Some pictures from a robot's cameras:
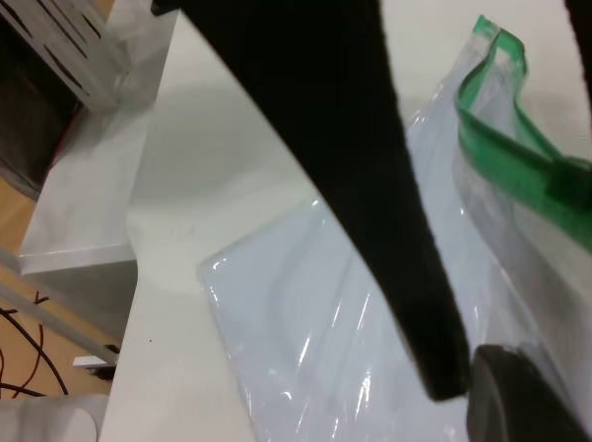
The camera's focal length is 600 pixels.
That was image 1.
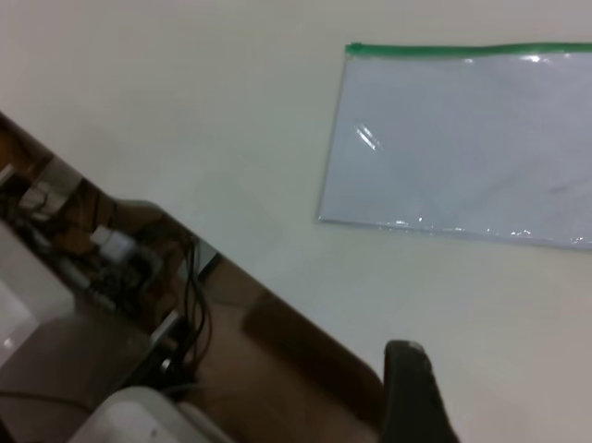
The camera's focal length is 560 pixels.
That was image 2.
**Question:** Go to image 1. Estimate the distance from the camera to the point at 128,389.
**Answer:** Approx. 33.2 cm

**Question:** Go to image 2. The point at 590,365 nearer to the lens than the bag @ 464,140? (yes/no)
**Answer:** Yes

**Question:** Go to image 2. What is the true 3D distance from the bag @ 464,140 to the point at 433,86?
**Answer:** Approx. 7.0 cm

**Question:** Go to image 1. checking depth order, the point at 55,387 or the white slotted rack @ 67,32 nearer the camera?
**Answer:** The white slotted rack @ 67,32

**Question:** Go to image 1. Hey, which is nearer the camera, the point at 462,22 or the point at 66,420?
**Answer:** The point at 462,22

